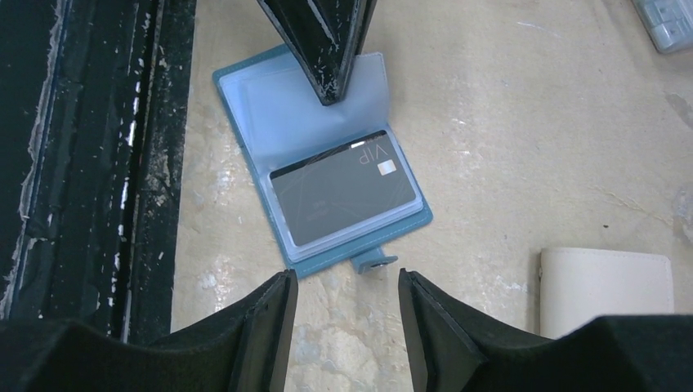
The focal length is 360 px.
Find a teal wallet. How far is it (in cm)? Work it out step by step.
Pixel: (289, 128)
Edges: (255, 184), (392, 132)
Apparent size = sqrt((392 - 255)^2 + (184 - 132)^2) = 147 px
Physical size ≈ 10.0 cm
Depth = focal length * physical size / apparent size = 360 * 10.0 / 147 = 24.5 cm
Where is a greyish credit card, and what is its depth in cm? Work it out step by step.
Pixel: (345, 185)
Edges: (282, 211), (401, 163)
Apparent size = sqrt((401 - 282)^2 + (211 - 163)^2) = 128 px
Physical size ≈ 8.6 cm
Depth = focal length * physical size / apparent size = 360 * 8.6 / 128 = 24.2 cm
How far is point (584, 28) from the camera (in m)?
0.281
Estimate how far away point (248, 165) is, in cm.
25.1
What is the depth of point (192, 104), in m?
0.262
